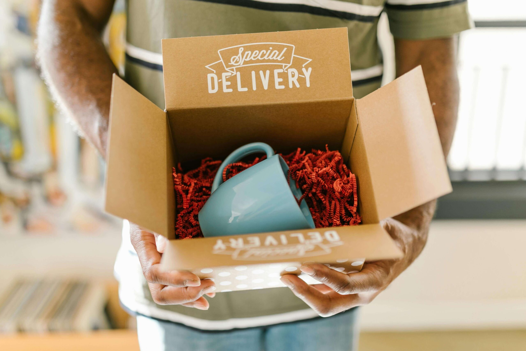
Operator: The box flap seen at 281,248 closer than pixel 200,193?
Robot: Yes
Operator: Next, the distance between pixel 200,193 and the teal ceramic mug seen at 254,198. I need it in cm. No need to be exact.
Robot: Approximately 8 cm
Operator: How far off is the teal ceramic mug from whoever took this picture in cm? No need to be exact.
Robot: Approximately 44 cm
Operator: what depth is pixel 342,160 at
I need it in cm. No need to be exact.
Robot: Approximately 51 cm
Operator: Pixel 321,202 — depth in cm? No need to be exact.
Robot: Approximately 48 cm
Operator: Compute the depth of pixel 187,188 in camera coordinates. I need it in cm. No need to be exact.
Robot: Approximately 48 cm
Operator: What distance is there between the box flap seen at 281,248 and pixel 187,188 in cm? No need to be exact.
Robot: Approximately 16 cm
